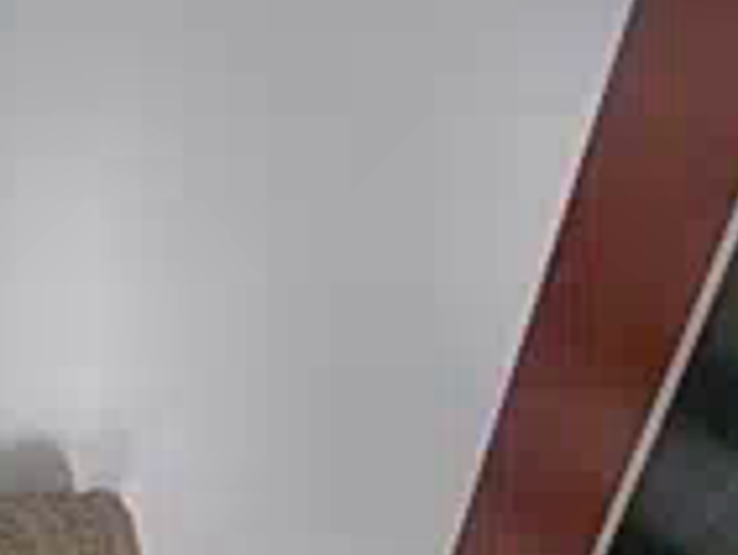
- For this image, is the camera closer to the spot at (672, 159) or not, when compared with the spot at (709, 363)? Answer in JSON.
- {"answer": true}
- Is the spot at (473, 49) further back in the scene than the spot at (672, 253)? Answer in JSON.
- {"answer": false}
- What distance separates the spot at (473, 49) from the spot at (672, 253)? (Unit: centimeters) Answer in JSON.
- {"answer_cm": 261}
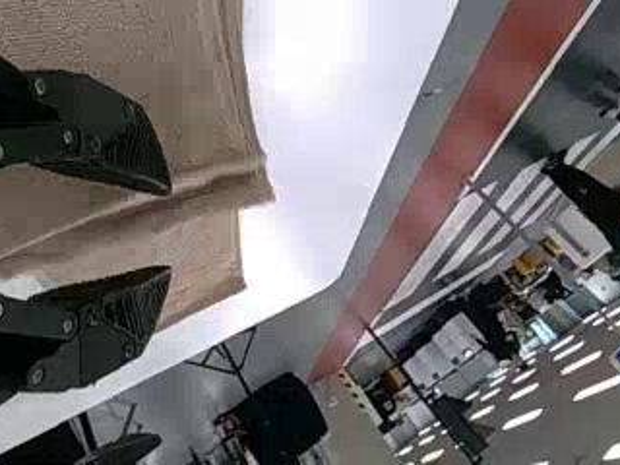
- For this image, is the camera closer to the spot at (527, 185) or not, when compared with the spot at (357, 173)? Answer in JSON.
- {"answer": false}
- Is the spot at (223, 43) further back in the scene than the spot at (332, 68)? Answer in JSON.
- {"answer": false}
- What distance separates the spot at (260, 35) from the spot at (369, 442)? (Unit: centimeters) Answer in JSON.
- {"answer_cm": 667}
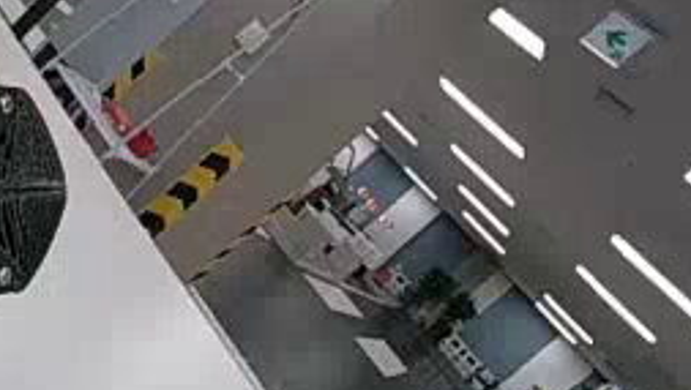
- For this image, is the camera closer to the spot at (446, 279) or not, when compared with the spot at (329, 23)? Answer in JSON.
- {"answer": false}
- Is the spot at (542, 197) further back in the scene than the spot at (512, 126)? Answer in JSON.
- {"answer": true}
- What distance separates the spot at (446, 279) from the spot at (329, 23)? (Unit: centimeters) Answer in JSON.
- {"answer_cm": 977}
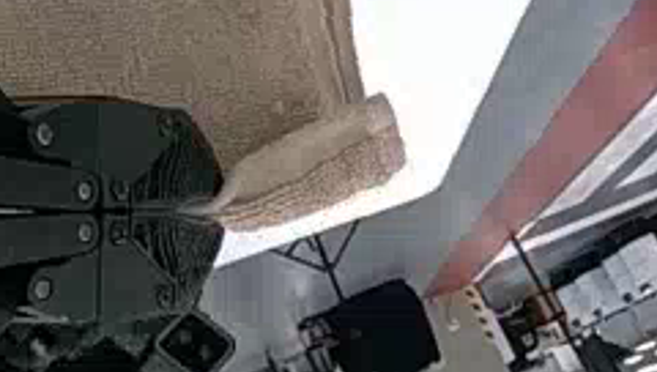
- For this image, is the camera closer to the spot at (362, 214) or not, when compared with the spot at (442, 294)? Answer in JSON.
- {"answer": true}
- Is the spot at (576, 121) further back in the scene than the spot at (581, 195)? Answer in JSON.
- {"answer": false}
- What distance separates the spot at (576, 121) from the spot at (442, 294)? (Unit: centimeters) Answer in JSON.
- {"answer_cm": 374}
